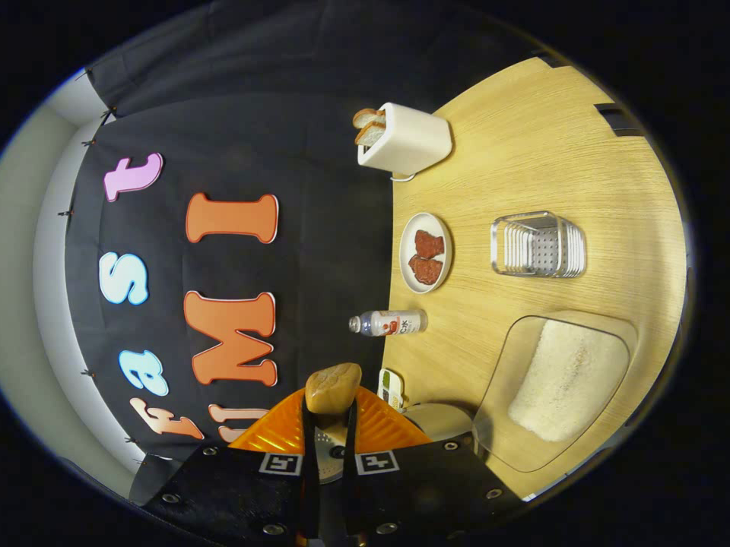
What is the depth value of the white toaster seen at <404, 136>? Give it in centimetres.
38.9
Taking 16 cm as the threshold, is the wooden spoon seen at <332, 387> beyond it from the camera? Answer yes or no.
no
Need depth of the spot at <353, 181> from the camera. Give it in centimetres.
73.4
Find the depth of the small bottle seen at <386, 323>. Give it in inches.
21.1
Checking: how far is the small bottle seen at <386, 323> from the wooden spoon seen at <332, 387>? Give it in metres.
0.438
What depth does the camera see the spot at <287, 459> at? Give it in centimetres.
5.9
